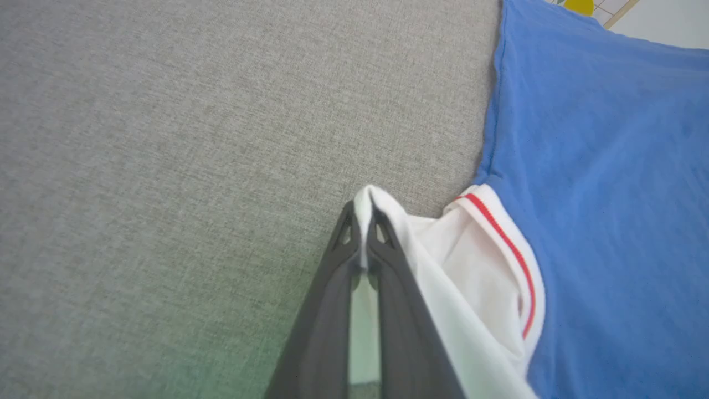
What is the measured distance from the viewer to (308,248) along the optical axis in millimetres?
109

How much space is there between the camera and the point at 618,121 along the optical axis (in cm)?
16.6

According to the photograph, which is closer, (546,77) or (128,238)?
(128,238)

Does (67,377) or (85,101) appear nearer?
(67,377)

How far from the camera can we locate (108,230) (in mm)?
98

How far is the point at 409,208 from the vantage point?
0.12m

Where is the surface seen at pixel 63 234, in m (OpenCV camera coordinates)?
(-0.108, 0.017, 0.095)

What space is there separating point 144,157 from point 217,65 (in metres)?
0.06

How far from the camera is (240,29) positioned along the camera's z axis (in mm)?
146

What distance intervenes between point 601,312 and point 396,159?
0.12 m

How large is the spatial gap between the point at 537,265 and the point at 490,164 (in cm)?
5.2

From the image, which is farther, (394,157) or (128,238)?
(394,157)

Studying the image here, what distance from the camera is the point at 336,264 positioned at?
0.07 meters

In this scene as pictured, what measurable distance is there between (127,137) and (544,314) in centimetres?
19.4

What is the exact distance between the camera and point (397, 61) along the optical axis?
0.16 meters

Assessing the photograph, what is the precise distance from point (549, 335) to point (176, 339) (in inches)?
5.77

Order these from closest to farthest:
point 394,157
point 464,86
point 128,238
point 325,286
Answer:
point 325,286, point 128,238, point 394,157, point 464,86

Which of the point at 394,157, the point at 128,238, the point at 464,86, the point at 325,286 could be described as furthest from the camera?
the point at 464,86

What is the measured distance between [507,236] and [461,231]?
0.02m

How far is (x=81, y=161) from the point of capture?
0.10 metres

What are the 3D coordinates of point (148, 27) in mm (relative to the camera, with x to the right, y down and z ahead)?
(-108, -85, 137)

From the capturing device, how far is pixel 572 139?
0.15 metres

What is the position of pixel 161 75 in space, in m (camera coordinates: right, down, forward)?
(-0.092, -0.055, 0.126)
